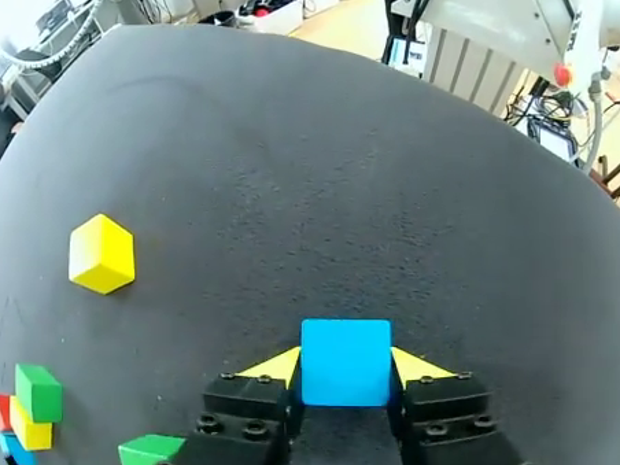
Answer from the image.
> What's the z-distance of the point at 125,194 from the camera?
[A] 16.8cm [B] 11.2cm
[A]
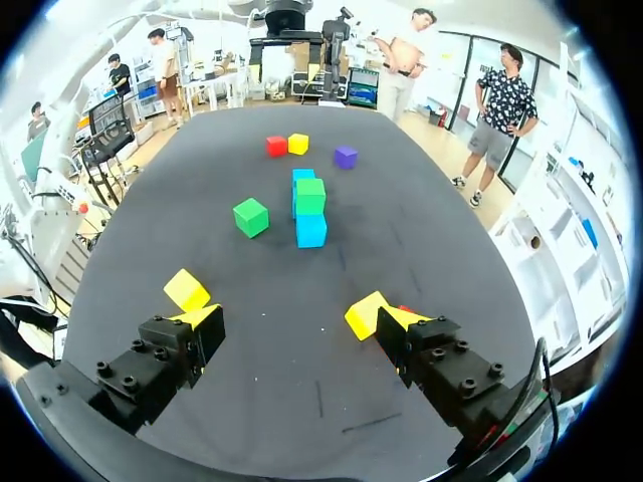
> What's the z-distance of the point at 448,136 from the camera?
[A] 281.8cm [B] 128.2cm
[A]
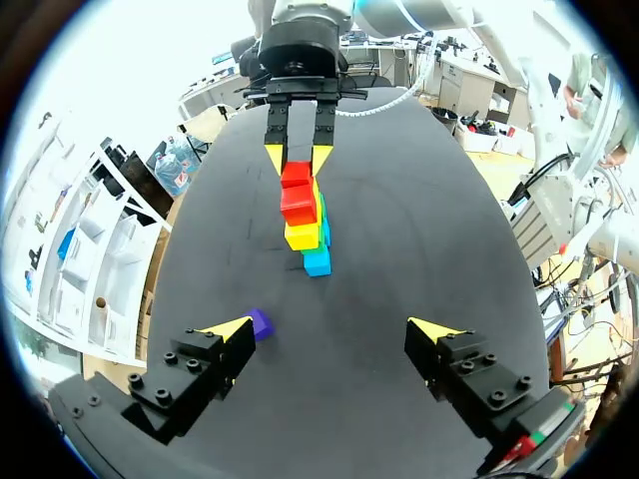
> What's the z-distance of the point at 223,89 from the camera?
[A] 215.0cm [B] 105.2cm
[A]
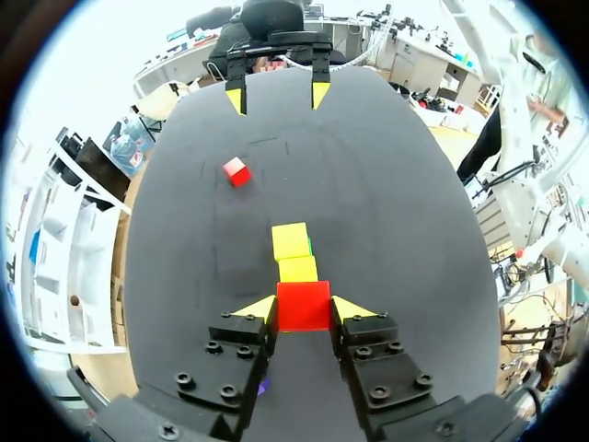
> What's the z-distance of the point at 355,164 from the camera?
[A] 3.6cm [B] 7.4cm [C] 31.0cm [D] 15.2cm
[C]
